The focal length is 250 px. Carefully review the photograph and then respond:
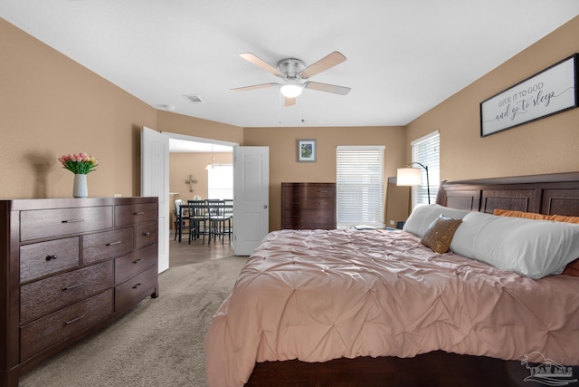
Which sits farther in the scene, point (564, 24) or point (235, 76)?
point (235, 76)

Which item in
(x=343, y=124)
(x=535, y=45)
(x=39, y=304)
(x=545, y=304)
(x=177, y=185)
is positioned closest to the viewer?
(x=545, y=304)

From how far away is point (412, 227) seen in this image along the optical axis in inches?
110

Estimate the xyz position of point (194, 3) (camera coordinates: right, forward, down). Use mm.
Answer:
(-637, 1692, -1281)

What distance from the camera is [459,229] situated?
6.52 feet

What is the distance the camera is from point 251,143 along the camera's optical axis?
500 centimetres

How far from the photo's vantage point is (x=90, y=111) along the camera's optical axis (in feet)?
8.96

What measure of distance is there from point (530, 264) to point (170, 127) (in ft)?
14.7

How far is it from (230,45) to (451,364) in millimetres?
2679

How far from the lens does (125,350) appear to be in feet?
6.29

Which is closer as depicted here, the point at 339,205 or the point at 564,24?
the point at 564,24

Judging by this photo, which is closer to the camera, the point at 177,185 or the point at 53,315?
the point at 53,315

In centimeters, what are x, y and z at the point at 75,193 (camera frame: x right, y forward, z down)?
(-182, 214, 0)

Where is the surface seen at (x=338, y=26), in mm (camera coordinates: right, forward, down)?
(376, 1916, -1271)

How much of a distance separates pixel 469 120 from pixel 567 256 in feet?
6.78

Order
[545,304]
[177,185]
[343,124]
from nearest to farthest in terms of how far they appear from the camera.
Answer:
[545,304], [343,124], [177,185]

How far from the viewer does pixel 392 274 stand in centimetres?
141

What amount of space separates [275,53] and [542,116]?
2.28 metres

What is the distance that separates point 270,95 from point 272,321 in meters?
2.85

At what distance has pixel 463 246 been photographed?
1.85 metres

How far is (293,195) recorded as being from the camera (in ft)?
14.3

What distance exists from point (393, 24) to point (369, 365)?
2.25 meters

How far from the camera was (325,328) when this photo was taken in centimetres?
120
